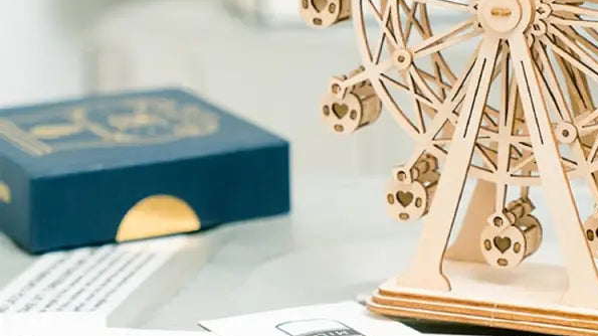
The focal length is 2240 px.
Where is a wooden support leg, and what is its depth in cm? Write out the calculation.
Position in the image: (557, 187)
Edges: (513, 36), (591, 306)
Size in the image = √((591 - 513)² + (306 - 36)²) = 281 px
Physical size ≈ 13.3 cm
Distance = focal length · physical size / size in the image = 2240 · 13.3 / 281 = 106.0 cm
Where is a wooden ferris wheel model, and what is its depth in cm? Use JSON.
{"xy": [538, 61], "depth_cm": 106.9}
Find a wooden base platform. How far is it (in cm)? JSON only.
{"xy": [557, 318], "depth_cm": 105.3}
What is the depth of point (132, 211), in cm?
125.5
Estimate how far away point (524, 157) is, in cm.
109.5
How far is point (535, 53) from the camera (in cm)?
106.9
